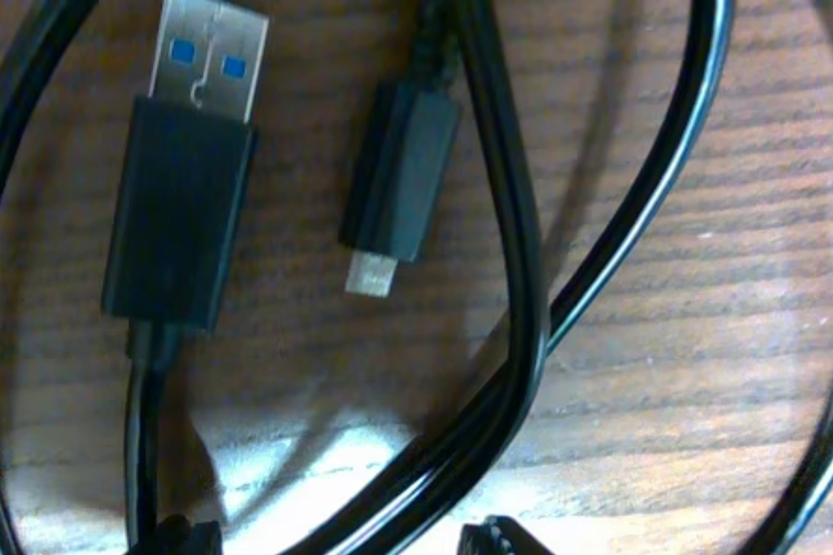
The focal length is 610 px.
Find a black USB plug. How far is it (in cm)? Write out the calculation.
Pixel: (191, 146)
Edge pixels: (125, 163), (246, 187)
Size in pixels = √((246 − 125)² + (187 − 163)²) = 123 px
True size ≈ 1.5 cm
Distance = focal length × true size / size in pixels = 610 × 1.5 / 123 = 7.4 cm
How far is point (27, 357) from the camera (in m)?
0.088
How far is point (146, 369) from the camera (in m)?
0.085
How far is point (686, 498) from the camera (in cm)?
11.2
